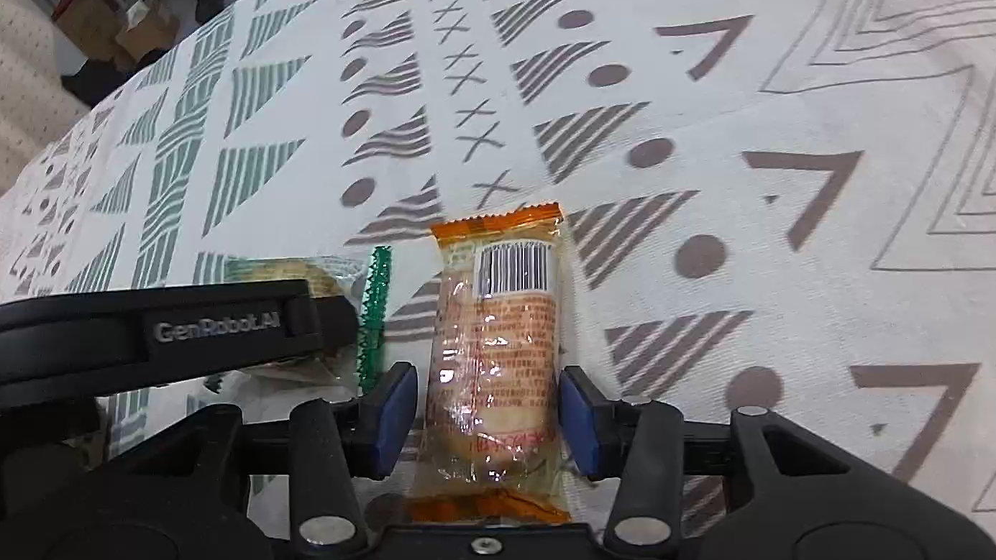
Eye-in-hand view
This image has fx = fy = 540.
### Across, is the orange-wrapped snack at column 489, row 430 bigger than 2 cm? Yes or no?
yes

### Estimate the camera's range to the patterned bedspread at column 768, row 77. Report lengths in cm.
18.1 cm

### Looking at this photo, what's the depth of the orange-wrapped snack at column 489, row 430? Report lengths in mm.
128 mm

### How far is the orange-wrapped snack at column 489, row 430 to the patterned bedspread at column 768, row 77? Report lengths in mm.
165 mm

